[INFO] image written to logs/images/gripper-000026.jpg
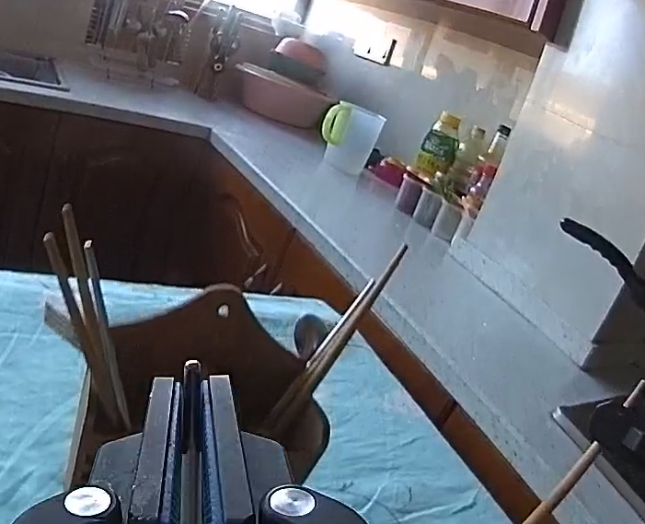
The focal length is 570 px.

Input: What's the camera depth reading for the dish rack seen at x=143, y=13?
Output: approximately 1434mm
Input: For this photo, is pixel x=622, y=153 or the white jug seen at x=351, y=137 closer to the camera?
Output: pixel x=622, y=153
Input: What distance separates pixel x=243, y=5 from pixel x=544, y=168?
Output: approximately 1397mm
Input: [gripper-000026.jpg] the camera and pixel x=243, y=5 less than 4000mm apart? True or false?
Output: true
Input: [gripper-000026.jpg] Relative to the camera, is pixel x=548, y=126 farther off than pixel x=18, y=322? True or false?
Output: true
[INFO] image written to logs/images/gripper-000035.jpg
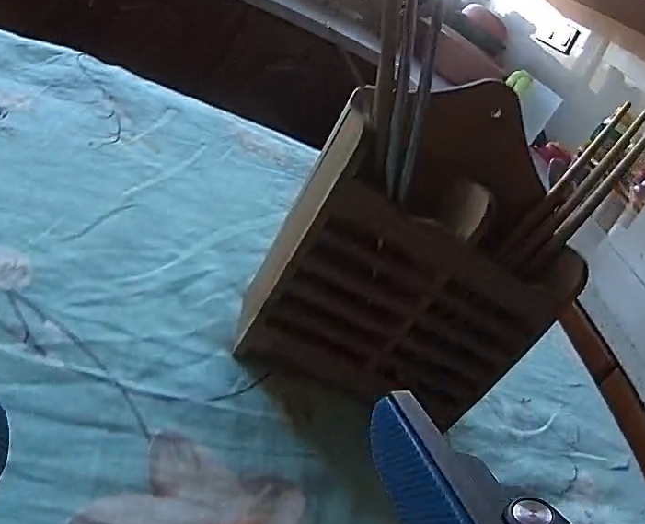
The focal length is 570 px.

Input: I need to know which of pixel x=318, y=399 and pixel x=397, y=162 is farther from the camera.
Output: pixel x=318, y=399
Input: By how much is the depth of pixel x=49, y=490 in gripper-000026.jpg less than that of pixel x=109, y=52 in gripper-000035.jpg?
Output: 781mm
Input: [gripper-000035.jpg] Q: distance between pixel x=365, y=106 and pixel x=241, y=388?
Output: approximately 151mm
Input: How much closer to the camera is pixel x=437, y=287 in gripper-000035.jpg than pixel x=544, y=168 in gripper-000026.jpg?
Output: 683mm
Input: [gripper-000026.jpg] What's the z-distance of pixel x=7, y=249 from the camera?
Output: approximately 1211mm
